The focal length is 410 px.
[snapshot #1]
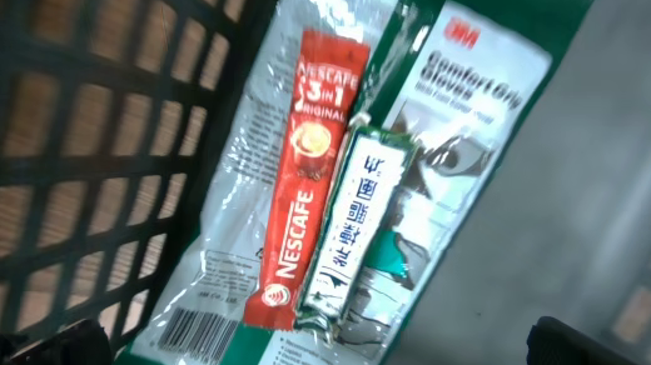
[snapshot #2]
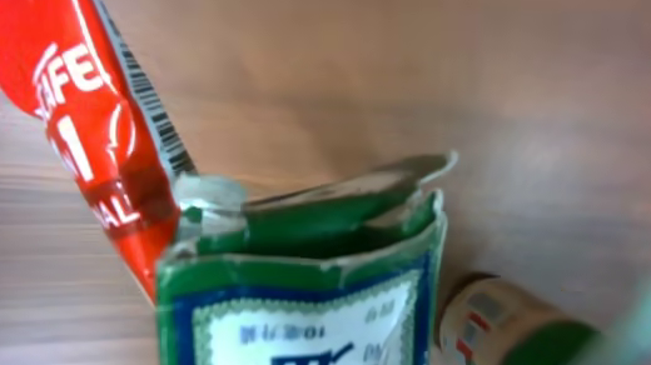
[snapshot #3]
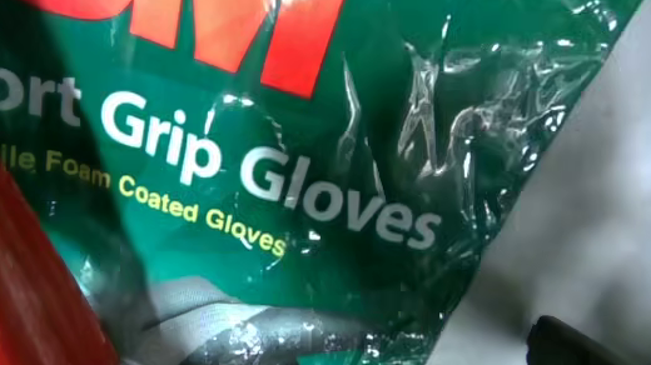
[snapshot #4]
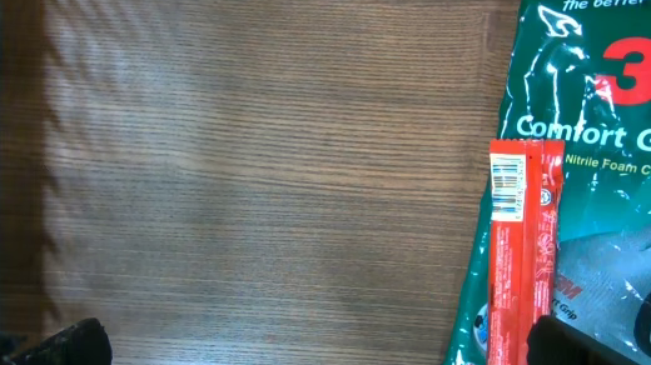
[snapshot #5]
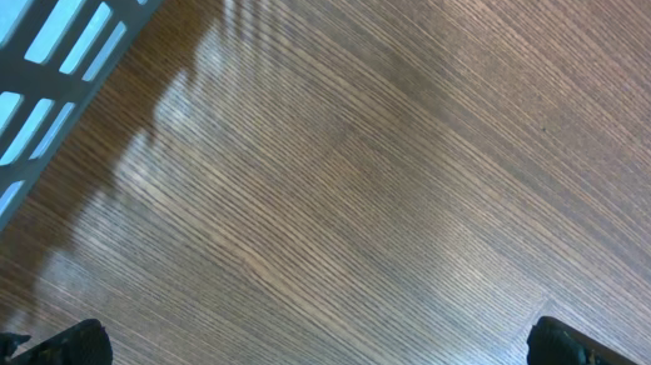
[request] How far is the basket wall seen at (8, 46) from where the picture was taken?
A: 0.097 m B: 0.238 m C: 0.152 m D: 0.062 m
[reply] A
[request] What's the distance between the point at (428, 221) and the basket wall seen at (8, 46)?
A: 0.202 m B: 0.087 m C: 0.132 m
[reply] A
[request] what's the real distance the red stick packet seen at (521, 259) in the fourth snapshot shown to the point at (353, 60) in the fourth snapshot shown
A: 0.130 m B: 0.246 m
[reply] A
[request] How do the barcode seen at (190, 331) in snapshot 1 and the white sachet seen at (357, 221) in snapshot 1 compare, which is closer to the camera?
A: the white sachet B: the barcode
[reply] A
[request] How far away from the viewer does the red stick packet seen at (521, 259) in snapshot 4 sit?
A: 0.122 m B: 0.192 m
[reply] B
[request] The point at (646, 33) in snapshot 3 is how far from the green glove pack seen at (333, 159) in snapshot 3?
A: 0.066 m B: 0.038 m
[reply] A
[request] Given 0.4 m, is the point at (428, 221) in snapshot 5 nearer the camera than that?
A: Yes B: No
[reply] A
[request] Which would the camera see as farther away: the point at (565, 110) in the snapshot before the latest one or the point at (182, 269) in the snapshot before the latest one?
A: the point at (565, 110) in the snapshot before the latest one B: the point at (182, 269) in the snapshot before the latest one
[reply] B
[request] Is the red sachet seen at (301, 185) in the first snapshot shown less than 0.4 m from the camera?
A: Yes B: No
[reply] A
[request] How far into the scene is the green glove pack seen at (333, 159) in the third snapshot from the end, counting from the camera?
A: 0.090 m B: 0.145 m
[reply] A
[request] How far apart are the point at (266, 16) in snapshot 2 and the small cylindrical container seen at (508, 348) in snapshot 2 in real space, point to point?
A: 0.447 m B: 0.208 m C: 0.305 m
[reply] B
